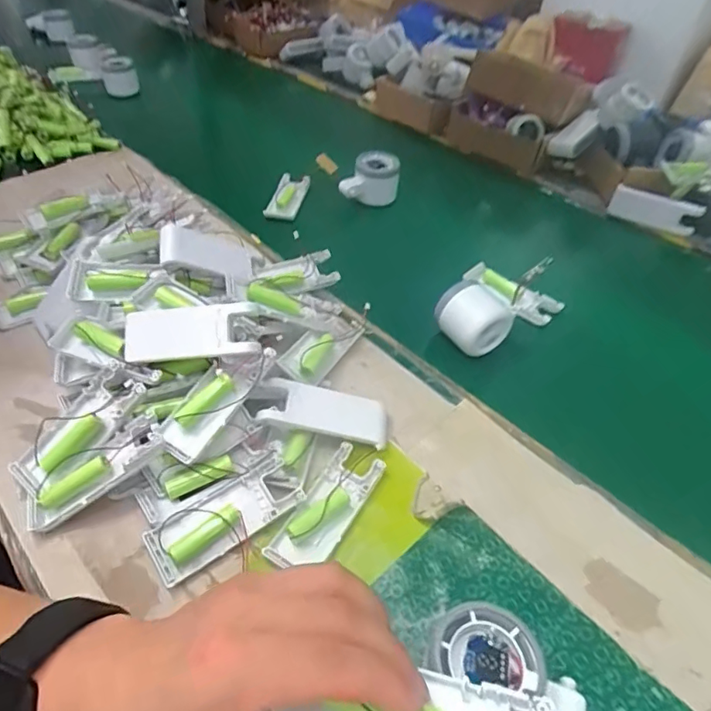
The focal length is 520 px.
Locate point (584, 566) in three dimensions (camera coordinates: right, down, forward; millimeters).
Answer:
(156, 144, 369)

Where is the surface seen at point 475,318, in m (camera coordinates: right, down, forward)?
(0.112, -0.035, 0.494)

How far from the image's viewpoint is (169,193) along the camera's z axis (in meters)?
0.612

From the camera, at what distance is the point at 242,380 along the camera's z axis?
40.0cm

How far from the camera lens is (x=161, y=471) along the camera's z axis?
1.227ft

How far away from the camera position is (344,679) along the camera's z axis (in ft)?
0.585

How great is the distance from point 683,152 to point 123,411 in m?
0.753

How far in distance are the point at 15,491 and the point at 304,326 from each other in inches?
10.14

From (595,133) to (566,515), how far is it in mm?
593

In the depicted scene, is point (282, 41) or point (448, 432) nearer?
point (448, 432)

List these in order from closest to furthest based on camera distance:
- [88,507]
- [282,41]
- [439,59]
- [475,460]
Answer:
[88,507], [475,460], [439,59], [282,41]

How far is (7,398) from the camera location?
0.443 metres

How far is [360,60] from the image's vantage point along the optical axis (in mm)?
963

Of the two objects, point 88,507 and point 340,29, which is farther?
point 340,29

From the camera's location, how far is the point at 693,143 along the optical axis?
2.263ft

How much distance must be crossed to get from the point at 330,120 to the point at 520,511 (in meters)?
0.924

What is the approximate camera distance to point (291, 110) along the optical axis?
1125 mm

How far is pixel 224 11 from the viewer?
1.138 metres

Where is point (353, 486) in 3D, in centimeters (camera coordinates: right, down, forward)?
(-0.2, 9.7, 39.2)

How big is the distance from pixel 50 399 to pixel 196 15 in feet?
4.097

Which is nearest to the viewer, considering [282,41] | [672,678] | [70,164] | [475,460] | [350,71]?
[672,678]

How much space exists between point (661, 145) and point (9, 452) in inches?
33.03

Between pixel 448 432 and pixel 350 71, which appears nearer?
pixel 448 432
